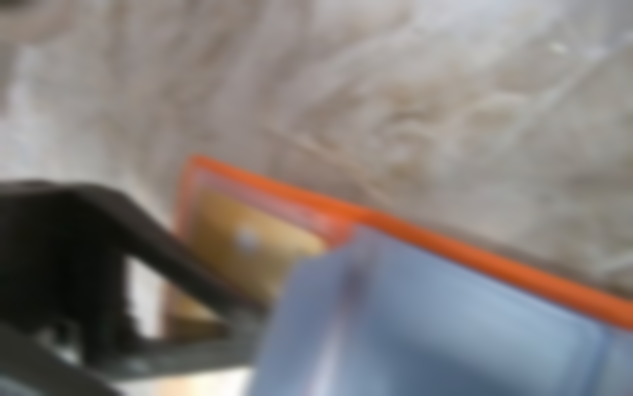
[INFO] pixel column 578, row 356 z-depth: 8.0 cm
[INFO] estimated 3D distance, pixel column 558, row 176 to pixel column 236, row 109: 12.4 cm
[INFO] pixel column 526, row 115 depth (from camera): 9.9 cm
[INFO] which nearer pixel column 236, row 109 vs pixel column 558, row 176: pixel column 558, row 176
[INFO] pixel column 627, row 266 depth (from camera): 8.2 cm
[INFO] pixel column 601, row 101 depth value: 9.0 cm
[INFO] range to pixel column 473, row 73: 10.9 cm
